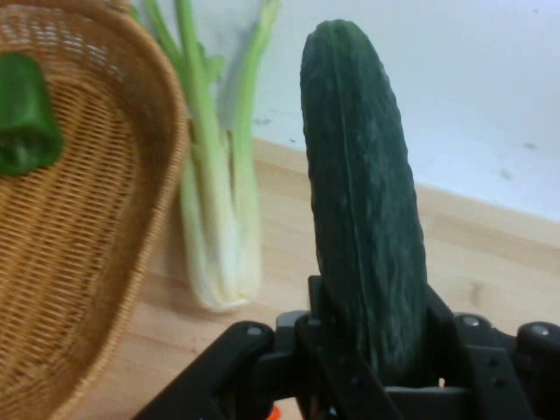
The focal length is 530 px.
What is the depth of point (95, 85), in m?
0.45
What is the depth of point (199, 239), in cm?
39.7
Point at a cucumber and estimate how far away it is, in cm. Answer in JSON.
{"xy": [364, 192], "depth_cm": 13.9}
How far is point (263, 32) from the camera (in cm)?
47.3
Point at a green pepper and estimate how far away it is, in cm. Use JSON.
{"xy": [27, 114], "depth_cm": 38.2}
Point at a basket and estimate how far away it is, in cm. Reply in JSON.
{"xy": [96, 262], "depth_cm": 40.7}
